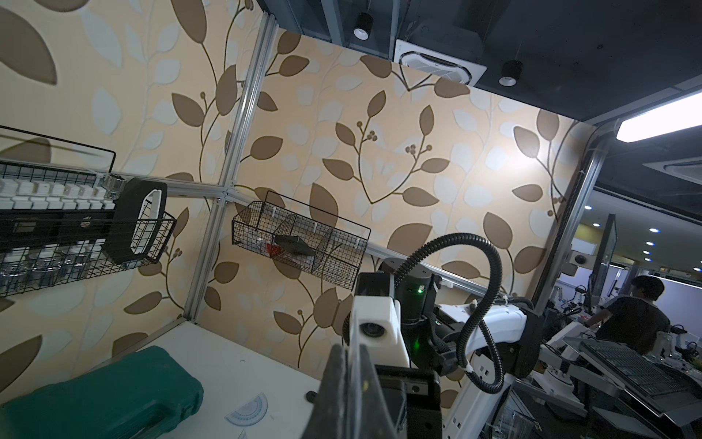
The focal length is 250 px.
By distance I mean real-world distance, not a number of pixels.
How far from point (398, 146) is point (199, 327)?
2.725 ft

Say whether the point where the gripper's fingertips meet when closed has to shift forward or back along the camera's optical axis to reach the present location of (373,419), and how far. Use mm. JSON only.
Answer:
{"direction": "back", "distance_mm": 34}

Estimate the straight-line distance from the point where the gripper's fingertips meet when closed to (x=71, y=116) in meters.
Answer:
0.576

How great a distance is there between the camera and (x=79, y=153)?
413 millimetres

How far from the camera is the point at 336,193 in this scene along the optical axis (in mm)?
790

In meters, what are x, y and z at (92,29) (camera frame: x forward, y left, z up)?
(0.387, 0.408, 0.281)

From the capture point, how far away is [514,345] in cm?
45.4

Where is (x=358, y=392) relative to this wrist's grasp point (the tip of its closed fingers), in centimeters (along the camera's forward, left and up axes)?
(-2.5, -0.2, 0.4)

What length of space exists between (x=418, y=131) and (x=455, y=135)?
111 mm

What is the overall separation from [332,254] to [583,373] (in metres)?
0.784

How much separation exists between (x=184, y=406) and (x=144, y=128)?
543 mm

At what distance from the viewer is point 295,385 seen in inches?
27.53

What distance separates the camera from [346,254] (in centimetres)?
76.9

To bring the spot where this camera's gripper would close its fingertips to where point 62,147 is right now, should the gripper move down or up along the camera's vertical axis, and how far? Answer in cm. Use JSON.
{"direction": "up", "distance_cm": 15.8}

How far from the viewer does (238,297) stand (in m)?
0.853

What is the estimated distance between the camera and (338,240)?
76.9 centimetres

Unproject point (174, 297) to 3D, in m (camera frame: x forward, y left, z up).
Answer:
(0.766, 0.550, -0.231)

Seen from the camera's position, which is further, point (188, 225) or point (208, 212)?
point (208, 212)

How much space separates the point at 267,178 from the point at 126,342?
1.827 feet

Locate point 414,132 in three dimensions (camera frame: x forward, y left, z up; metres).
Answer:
(0.753, -0.198, 0.250)

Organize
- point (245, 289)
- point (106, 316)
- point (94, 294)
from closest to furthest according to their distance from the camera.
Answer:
point (94, 294) → point (106, 316) → point (245, 289)

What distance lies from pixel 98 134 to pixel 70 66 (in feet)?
0.329

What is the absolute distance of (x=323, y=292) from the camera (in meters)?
0.819

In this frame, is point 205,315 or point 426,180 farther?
point 205,315

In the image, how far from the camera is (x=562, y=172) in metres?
0.717

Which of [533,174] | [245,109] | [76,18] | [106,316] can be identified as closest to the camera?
[76,18]

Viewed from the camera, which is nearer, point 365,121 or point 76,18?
point 76,18
